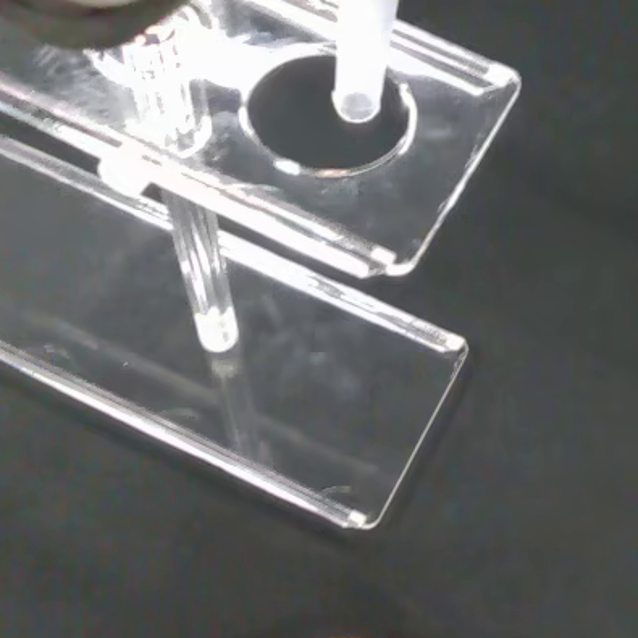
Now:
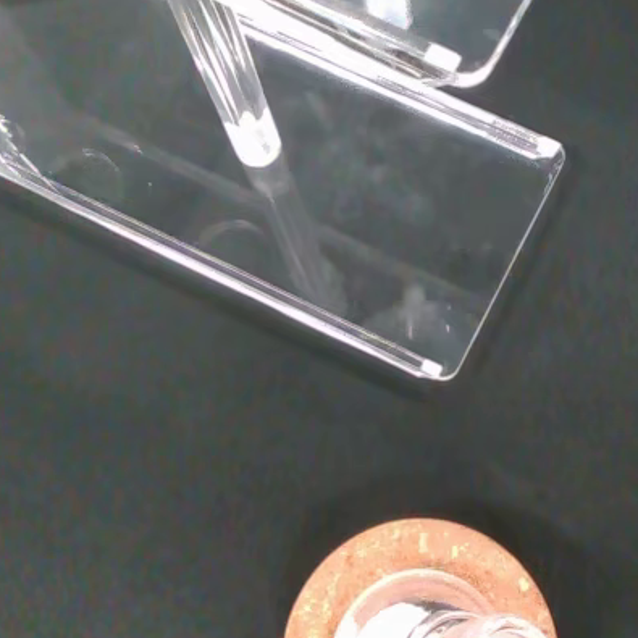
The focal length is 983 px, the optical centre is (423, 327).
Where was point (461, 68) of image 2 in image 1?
[395, 262]
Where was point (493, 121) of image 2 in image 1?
[411, 321]
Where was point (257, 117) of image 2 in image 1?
[222, 311]
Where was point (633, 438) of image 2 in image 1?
[523, 579]
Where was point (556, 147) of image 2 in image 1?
[461, 342]
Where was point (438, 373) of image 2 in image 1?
[362, 522]
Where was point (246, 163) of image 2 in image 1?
[207, 348]
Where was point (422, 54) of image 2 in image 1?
[368, 252]
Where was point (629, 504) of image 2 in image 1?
[519, 635]
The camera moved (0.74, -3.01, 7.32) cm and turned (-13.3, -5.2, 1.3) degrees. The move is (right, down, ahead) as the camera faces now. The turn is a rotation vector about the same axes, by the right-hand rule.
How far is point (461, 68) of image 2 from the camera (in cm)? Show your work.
In image 1: (395, 262)
Lens distortion: small
With the camera's turn undone = (395, 262) rotated by (13.3, 5.2, -1.3) degrees = (481, 24)
Shift in y = 24 − 68 = -44 px
Pixels from centre = 24 − 327 = -303 px
Depth = (focal length × move down − pixels from centre × move ahead) / shift = (983 × (-3.01) − (-303) × 7.32) / (-44) = (-2958.83 − (-2217.96)) / (-44) = -740.87 / (-44) = 16.8 cm
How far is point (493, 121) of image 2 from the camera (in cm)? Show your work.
In image 1: (411, 321)
Lens distortion: small
With the camera's turn undone = (411, 321) rotated by (13.3, 5.2, -1.3) degrees = (499, 87)
Shift in y = 87 − 121 = -34 px
Pixels from centre = 87 − 327 = -240 px
Depth = (focal length × move down − pixels from centre × move ahead) / shift = (983 × (-3.01) − (-240) × 7.32) / (-34) = (-2958.83 − (-1756.8)) / (-34) = -1202.03 / (-34) = 35.4 cm
